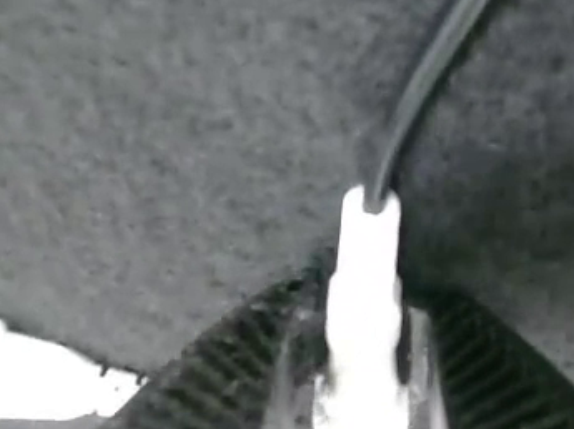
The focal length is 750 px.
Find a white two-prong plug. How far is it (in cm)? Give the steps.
Pixel: (368, 245)
Edge pixels: (325, 327), (401, 327)
Span in pixels = 401 - 325 = 76 px
True span ~ 1.2 cm
Depth = focal length * true span / span in pixels = 750 * 1.2 / 76 = 11.8 cm
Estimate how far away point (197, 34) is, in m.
0.092
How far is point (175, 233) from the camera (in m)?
0.124
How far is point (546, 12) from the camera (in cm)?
8.1
